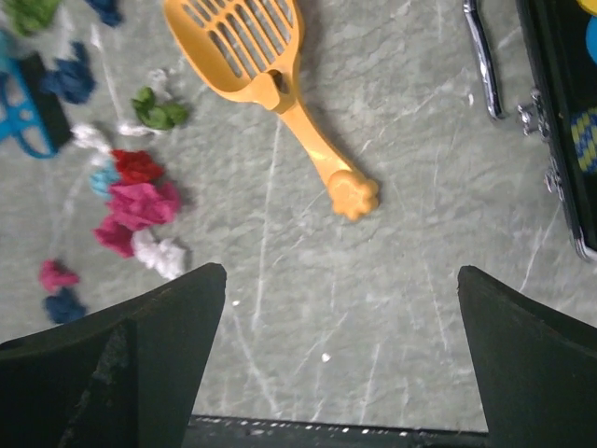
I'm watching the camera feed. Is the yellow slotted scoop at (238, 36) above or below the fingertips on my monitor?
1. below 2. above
2. above
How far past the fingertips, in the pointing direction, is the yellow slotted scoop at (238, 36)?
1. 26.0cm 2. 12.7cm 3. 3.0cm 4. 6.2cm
1. 26.0cm
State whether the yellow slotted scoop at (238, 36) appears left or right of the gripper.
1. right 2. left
2. left
